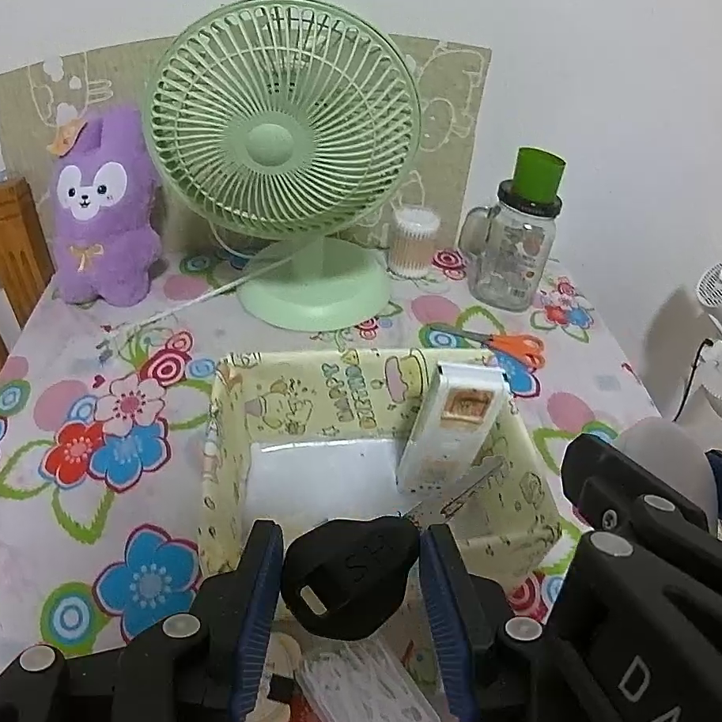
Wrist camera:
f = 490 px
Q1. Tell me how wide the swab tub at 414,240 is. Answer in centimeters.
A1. roughly 5.6 centimeters

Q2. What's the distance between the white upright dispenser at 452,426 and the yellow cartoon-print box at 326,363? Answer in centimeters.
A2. roughly 9.6 centimeters

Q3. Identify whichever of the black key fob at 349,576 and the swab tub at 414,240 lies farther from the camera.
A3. the swab tub

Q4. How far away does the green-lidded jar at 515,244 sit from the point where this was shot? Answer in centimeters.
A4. roughly 47.7 centimeters

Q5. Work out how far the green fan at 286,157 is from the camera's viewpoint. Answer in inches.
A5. roughly 12.5 inches

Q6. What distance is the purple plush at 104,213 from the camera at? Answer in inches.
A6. roughly 17.3 inches

